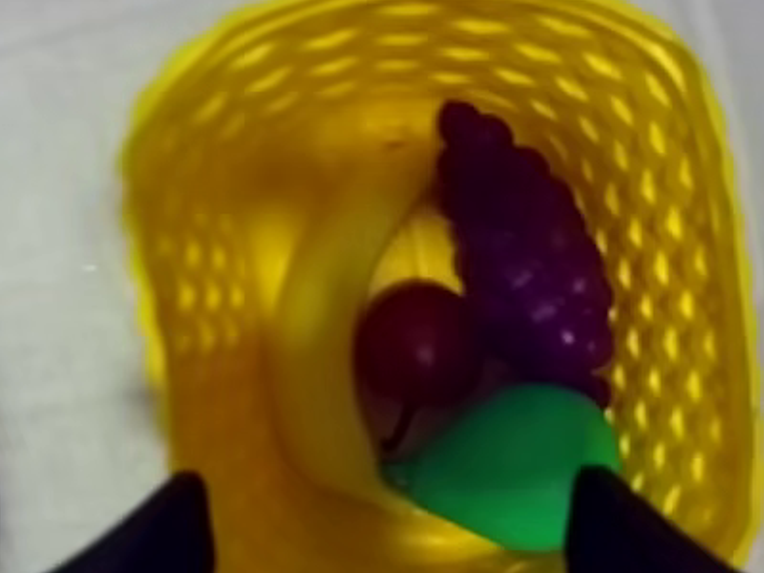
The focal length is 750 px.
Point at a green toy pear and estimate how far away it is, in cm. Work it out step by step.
Pixel: (510, 470)
Edges: (459, 526), (558, 388)
Apparent size = sqrt((558 - 459)**2 + (526 - 388)**2) = 170 px
True size ~ 6.0 cm
Distance from the camera = focal length * true size / apparent size = 750 * 6.0 / 170 = 26.5 cm
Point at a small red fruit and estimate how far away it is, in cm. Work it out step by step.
Pixel: (415, 342)
Edges: (361, 379), (480, 343)
Apparent size = sqrt((480 - 361)**2 + (379 - 343)**2) = 124 px
True size ~ 4.5 cm
Distance from the camera = focal length * true size / apparent size = 750 * 4.5 / 124 = 27.2 cm
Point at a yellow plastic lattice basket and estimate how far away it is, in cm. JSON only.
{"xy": [688, 218], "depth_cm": 23.3}
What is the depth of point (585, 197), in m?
0.279
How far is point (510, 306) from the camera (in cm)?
25.3
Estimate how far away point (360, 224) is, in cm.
28.9
